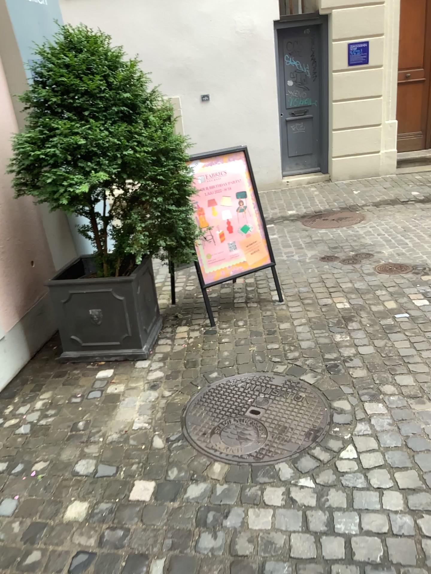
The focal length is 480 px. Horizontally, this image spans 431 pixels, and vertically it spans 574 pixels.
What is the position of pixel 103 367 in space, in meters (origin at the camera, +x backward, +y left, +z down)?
(-2.90, 0.67, 0.53)

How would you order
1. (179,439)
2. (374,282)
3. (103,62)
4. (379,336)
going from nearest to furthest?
1. (179,439)
2. (103,62)
3. (379,336)
4. (374,282)

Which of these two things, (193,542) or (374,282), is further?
(374,282)

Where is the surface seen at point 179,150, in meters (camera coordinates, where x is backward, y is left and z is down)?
(-2.82, 0.21, -0.77)

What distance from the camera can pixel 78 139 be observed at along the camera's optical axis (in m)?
2.42

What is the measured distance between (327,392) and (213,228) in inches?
55.8

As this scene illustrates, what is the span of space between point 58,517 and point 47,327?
165 centimetres

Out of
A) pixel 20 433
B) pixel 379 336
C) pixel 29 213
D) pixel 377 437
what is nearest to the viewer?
pixel 377 437

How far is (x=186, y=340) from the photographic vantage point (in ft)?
10.3

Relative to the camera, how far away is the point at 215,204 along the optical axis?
333cm

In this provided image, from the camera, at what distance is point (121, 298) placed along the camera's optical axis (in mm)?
2848

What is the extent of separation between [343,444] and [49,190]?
6.34 ft

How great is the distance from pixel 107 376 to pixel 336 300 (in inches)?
65.8

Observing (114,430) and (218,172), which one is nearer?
(114,430)

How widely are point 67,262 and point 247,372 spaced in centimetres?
162

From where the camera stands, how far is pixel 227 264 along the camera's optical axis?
10.9 feet

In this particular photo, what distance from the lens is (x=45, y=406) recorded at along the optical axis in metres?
2.57

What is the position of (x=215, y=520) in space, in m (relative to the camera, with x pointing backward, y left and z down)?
(-1.77, 0.00, 0.89)

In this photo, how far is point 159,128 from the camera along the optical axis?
2.71m

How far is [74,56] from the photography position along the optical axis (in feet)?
8.48

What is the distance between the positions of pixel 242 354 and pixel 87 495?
1241 mm

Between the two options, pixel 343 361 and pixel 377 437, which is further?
pixel 343 361

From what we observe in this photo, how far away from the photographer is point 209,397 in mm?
2518
